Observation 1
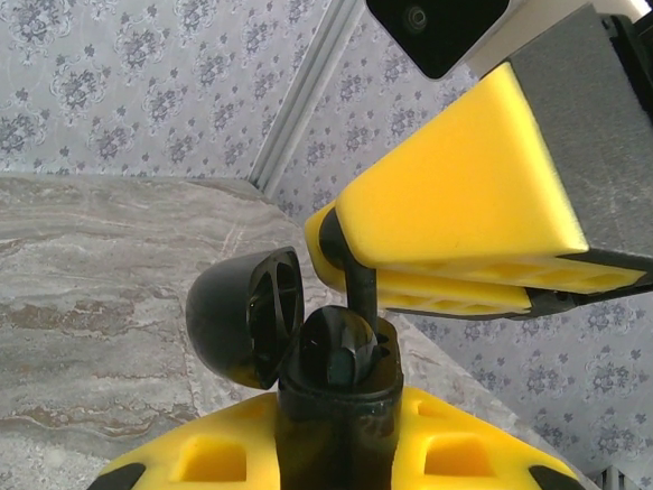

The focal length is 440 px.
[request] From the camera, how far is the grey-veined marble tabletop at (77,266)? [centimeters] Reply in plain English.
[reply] Its depth is about 42.0 cm.
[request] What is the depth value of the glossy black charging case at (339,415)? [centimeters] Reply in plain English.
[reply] It's 6.1 cm away.
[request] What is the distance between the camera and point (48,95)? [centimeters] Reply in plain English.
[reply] Approximately 49.6 cm.
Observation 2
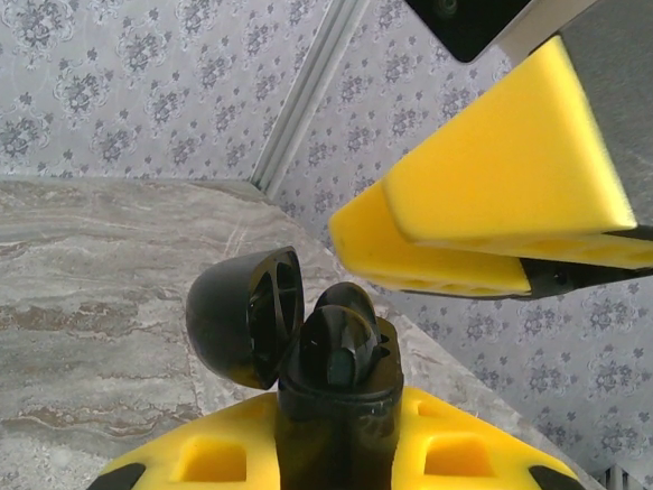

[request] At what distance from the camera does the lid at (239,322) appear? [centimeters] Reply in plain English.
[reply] Around 6.6 cm.
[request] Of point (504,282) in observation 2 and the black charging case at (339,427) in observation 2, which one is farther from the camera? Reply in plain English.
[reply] It's point (504,282) in observation 2.
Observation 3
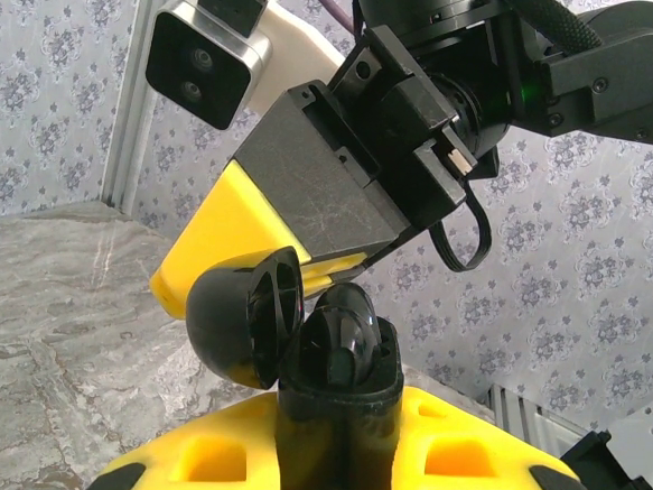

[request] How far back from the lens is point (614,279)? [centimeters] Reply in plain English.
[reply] That's 59.9 cm.
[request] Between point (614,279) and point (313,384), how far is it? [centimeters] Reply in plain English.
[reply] That's roughly 66.7 cm.
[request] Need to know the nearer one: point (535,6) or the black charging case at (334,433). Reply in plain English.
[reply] The black charging case at (334,433) is closest.
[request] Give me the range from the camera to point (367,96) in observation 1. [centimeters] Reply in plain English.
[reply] 74.7 cm or so.
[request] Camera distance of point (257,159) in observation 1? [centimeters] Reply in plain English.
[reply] 84.5 cm from the camera.
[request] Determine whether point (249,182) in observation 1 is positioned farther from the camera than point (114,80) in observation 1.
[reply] yes
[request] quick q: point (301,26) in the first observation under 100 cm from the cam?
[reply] yes
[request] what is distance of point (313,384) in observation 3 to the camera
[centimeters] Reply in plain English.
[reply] 6.5 cm from the camera.
